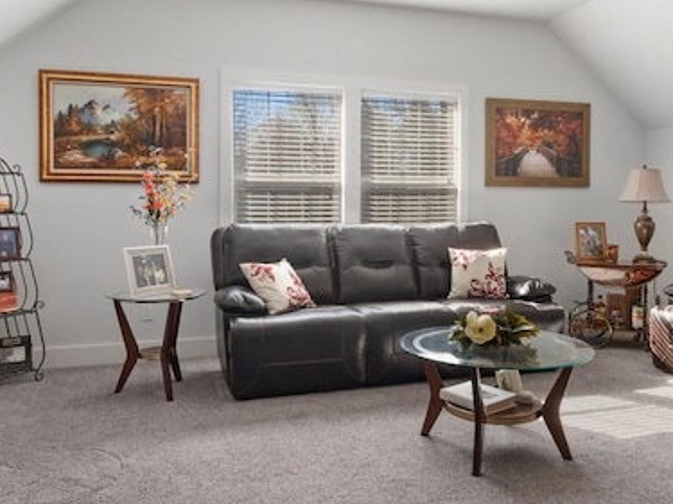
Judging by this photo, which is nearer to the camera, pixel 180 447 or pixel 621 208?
pixel 180 447

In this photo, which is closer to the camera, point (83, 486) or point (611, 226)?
point (83, 486)

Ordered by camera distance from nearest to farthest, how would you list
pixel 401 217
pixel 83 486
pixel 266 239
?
pixel 83 486 → pixel 266 239 → pixel 401 217

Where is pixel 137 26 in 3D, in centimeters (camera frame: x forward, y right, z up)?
(470, -143, 163)

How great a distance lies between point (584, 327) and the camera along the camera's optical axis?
5.58 meters

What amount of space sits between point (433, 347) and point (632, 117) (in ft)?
13.5

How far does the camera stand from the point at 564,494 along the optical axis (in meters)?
2.58

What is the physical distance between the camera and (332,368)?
13.0 ft

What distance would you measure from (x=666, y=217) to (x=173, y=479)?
194 inches

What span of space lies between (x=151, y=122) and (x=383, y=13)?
204 centimetres

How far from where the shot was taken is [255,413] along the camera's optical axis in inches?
142

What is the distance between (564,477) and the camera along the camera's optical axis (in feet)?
8.97

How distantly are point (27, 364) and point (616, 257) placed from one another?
4.46 metres

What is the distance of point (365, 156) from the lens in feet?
17.5

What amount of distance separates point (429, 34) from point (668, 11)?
1.78m

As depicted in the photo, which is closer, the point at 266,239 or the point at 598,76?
the point at 266,239

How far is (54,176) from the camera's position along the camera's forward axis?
4575 millimetres

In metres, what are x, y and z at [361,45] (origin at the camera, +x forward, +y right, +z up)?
(5.20, 0.20, 1.65)

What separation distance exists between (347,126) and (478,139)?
1.17 m

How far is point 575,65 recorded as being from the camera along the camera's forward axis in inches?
229

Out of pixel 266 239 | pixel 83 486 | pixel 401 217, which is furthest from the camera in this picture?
pixel 401 217

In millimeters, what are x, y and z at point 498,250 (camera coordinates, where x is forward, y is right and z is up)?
(4899, 1212, 16)

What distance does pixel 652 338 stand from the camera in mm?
4498
